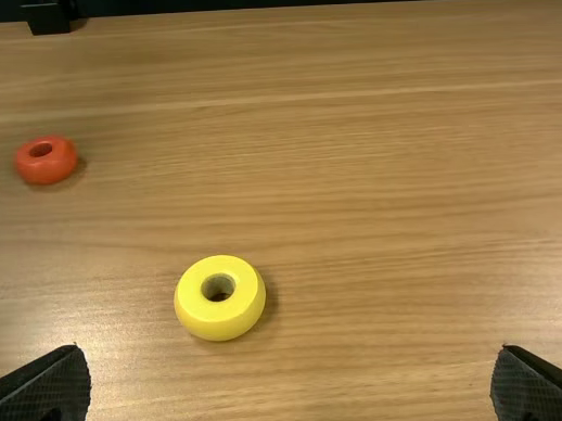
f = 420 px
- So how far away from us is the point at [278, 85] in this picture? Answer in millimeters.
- 417 mm
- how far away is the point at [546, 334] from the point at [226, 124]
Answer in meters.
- 0.281 m
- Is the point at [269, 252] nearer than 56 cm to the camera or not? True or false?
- true
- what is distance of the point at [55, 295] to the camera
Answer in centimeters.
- 24.9 cm
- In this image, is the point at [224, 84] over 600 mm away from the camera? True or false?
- false
